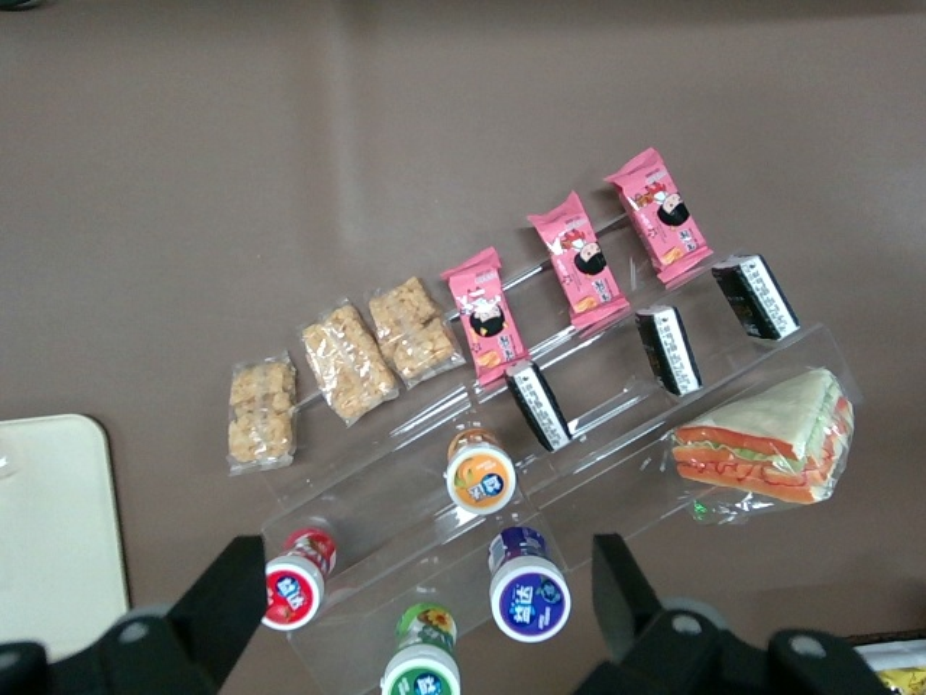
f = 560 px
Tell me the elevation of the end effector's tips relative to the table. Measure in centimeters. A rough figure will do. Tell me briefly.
I'd estimate 45 centimeters.
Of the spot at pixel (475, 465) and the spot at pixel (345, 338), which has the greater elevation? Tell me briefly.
The spot at pixel (475, 465) is higher.
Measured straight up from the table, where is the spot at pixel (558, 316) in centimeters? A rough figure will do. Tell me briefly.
It's 0 centimeters up.
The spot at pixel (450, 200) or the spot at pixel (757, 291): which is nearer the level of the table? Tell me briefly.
It's the spot at pixel (450, 200).
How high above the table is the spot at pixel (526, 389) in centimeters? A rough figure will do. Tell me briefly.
It's 14 centimeters up.
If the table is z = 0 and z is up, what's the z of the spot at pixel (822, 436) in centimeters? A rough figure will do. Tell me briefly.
It's 23 centimeters up.
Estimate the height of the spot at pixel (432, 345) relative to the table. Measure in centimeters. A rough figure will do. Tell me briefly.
It's 5 centimeters up.
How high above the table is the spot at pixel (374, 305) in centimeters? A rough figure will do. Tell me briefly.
Its height is 2 centimeters.
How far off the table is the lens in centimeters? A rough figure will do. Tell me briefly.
It's 61 centimeters up.
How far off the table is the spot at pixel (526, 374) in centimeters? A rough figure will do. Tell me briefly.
It's 14 centimeters up.
